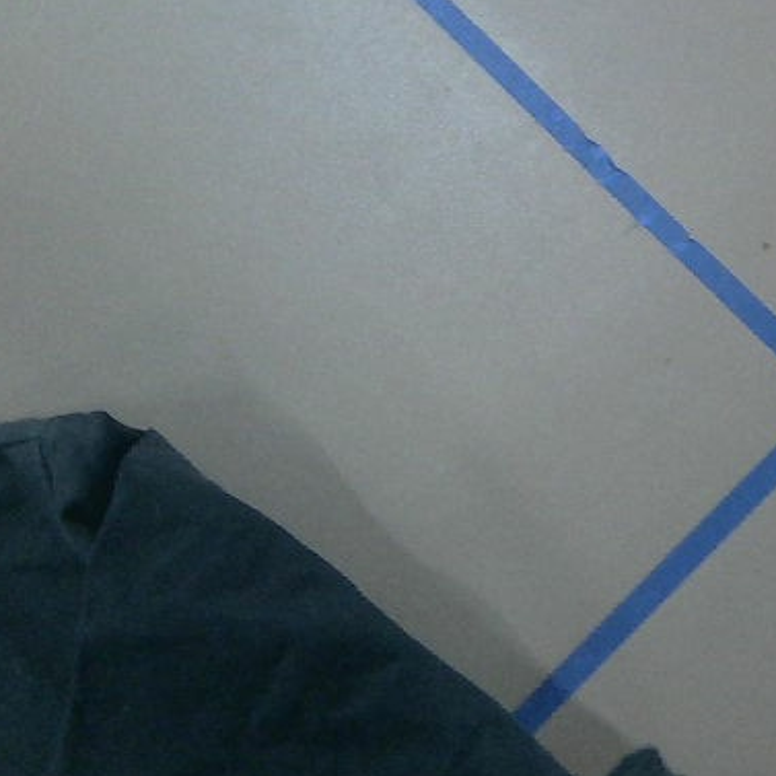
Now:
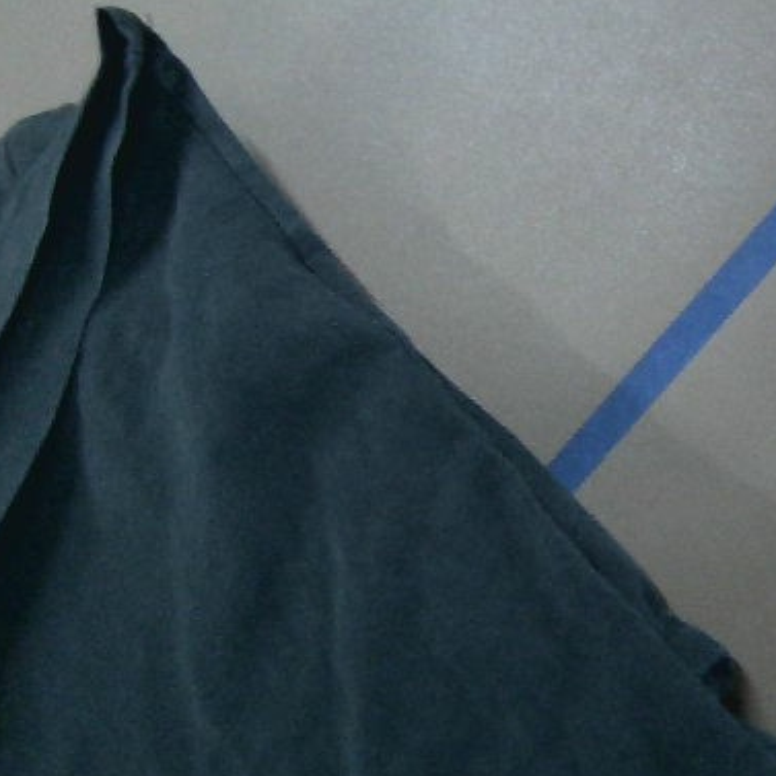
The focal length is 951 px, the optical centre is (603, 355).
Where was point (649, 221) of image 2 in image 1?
[572, 556]
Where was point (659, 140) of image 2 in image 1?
[583, 492]
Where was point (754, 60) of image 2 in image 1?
[657, 439]
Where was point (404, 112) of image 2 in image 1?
[378, 434]
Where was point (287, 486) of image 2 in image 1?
[273, 757]
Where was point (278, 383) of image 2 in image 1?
[272, 674]
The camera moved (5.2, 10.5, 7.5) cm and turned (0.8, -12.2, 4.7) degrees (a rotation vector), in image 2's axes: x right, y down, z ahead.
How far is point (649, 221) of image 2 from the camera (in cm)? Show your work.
Same point in image 1: (572, 556)
Lens distortion: small
Corrected for the turn = (572, 556) rotated by (-0.8, 12.2, -4.7) degrees = (794, 567)
Shift in y = 567 - 221 = 346 px
Pixels from centre = 567 - 355 = 212 px
Depth = (focal length * move down - pixels from centre * move ahead) / shift = (951 * 10.5 - 212 * 7.5) / 346 = (9985.5 - 1590) / 346 = 8395.5 / 346 = 24.3 cm
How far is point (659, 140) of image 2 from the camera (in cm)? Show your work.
Same point in image 1: (583, 492)
Lens distortion: small
Corrected for the turn = (583, 492) rotated by (-0.8, 12.2, -4.7) degrees = (800, 501)
Shift in y = 501 - 140 = 361 px
Pixels from centre = 501 - 355 = 146 px
Depth = (focal length * move down - pixels from centre * move ahead) / shift = (951 * 10.5 - 146 * 7.5) / 361 = (9985.5 - 1095) / 361 = 8890.5 / 361 = 24.6 cm
